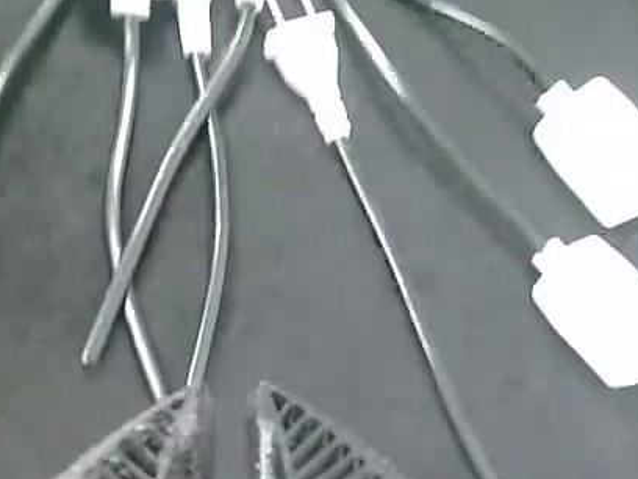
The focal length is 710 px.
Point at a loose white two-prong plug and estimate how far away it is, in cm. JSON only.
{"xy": [307, 58], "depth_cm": 23.9}
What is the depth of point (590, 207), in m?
0.267
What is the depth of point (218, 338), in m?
0.213
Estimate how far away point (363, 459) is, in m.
0.106
